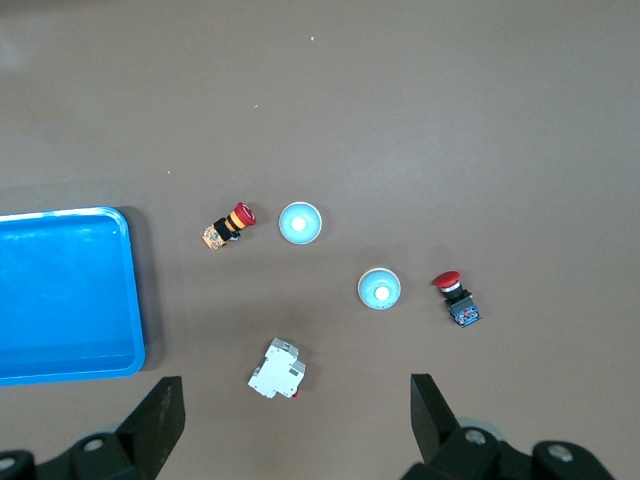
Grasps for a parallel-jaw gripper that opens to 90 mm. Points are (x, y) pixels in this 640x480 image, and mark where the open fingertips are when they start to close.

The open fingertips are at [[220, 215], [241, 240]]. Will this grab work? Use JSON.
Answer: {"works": true}

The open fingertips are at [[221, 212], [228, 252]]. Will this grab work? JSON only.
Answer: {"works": true}

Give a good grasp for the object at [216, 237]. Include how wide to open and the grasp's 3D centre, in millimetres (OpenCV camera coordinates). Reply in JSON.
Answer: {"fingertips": [[220, 212], [244, 242]], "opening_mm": 58, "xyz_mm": [-136, -21, 584]}

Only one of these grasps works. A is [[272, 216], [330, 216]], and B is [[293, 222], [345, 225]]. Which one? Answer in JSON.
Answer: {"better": "A", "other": "finger_hits_object"}

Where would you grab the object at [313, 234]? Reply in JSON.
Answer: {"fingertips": [[289, 198], [313, 247]]}

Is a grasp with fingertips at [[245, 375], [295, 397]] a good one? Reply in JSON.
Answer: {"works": true}

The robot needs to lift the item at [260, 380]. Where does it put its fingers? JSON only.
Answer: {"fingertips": [[259, 355], [306, 382]]}

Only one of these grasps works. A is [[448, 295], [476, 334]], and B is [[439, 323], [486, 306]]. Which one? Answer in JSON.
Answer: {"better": "B", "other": "finger_hits_object"}

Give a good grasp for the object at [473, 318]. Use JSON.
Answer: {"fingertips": [[438, 306], [473, 289]]}

